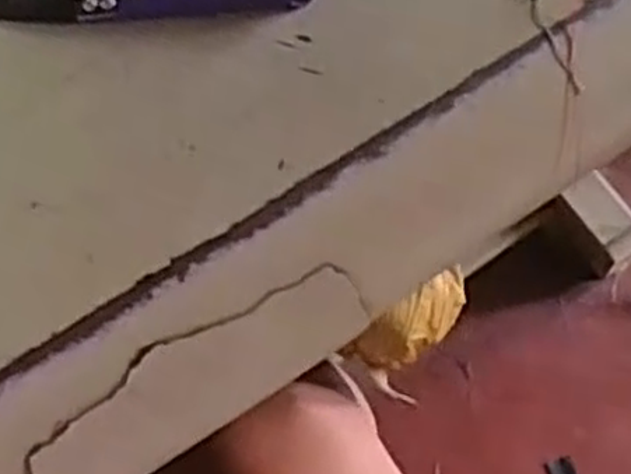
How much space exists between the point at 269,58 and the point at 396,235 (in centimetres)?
6.2

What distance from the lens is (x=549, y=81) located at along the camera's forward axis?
0.28 meters

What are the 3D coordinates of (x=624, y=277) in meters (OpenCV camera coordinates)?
(0.327, 0.043, 1.045)

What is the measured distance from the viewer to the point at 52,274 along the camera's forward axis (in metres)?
0.26

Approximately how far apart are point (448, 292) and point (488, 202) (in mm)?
174

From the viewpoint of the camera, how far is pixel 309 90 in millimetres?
273

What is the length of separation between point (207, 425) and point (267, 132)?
8.3 centimetres

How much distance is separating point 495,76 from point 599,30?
0.03 m

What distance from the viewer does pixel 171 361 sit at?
0.855 ft

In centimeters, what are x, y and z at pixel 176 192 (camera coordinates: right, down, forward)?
(-3.7, -1.2, 26.3)

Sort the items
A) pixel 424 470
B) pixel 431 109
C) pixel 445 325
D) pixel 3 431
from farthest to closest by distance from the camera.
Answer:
pixel 424 470, pixel 445 325, pixel 431 109, pixel 3 431

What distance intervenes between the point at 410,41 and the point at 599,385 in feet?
2.69

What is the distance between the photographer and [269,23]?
0.28m

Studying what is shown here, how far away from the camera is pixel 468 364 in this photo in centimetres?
102.8

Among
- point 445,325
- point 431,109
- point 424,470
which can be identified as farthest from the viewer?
point 424,470

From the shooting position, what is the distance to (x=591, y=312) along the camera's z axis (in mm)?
1042

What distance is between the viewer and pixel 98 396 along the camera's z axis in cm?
25.5

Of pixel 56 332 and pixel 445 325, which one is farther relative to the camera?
pixel 445 325

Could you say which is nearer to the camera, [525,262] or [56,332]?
[56,332]

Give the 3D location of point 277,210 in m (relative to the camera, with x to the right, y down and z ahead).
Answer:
(-0.010, -0.007, 0.263)

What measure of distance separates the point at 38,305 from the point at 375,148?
0.10 metres

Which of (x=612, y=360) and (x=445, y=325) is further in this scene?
(x=612, y=360)

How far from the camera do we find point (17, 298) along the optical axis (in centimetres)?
25.4
